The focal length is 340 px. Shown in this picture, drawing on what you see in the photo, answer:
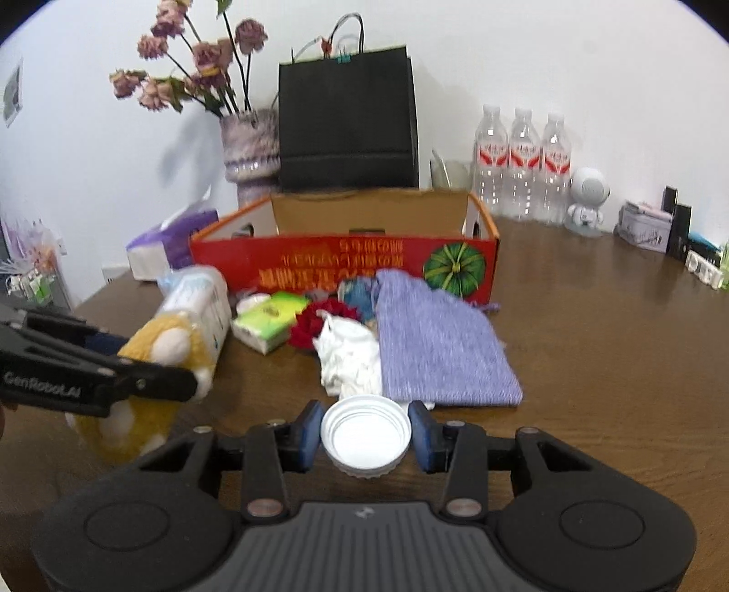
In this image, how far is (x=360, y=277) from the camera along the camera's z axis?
318mm

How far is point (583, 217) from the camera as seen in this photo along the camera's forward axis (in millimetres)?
527

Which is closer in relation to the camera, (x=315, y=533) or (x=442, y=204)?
(x=315, y=533)

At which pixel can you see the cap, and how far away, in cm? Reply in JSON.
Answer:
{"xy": [365, 434], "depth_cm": 11.8}

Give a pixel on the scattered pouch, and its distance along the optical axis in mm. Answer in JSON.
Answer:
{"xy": [437, 350], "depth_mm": 226}

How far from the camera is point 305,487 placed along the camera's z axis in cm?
16.8

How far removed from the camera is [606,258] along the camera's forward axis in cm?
43.0

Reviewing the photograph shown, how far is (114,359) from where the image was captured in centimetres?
12.0

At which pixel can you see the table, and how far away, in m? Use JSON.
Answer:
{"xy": [592, 364], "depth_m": 0.232}

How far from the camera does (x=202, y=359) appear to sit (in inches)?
6.73

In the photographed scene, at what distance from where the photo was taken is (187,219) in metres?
0.430

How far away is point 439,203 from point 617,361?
339 millimetres

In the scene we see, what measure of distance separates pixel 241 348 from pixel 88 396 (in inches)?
7.15

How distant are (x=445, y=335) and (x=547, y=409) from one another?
0.293ft

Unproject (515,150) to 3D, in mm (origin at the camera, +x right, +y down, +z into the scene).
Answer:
(269, -317, 505)

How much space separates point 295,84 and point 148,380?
0.589 m

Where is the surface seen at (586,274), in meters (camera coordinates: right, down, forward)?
(0.293, -0.071, 0.378)

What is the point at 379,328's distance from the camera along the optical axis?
0.781 feet

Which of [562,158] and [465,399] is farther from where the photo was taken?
[562,158]

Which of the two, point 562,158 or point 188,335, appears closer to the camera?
point 188,335
